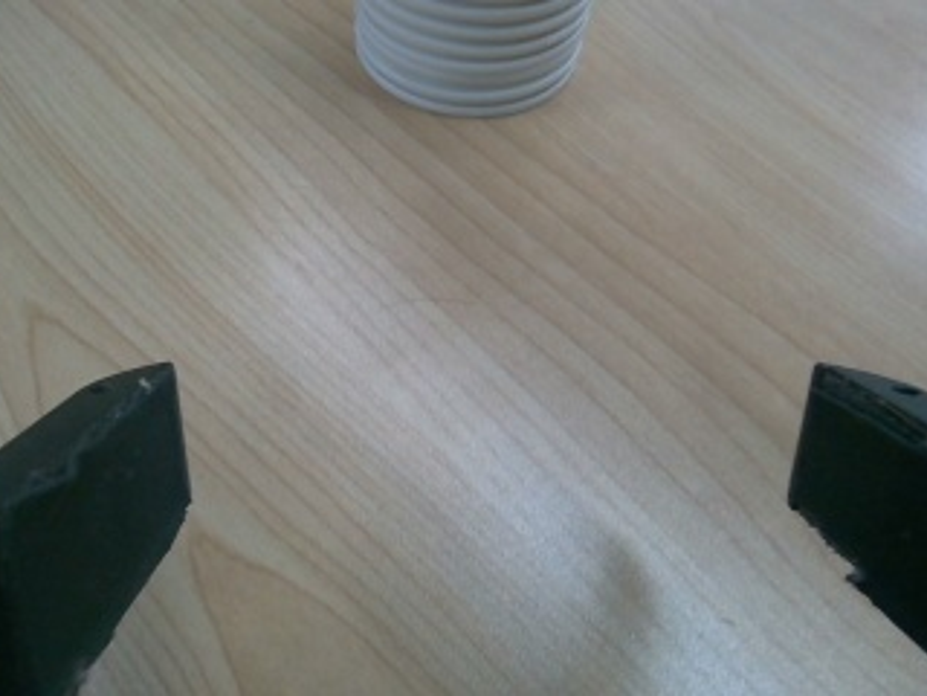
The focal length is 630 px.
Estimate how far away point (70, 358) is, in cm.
14.7
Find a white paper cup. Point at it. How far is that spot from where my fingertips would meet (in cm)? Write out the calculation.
Where the fingertips would meet: pixel (480, 384), depth ≈ 11.2 cm
White paper cup: pixel (467, 56), depth ≈ 17.3 cm
Ahead = object depth − fingertip depth = 17.3 − 11.2 = 6.1 cm
Right of the fingertips ≈ 0.1 cm
Down from the fingertips ≈ -8.6 cm
Distance = √(ahead² + right² + down²) = √(6.1² + 0.1² + (-8.6)²) = 10.5 cm
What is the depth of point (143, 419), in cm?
7.7
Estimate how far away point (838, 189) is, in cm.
18.2
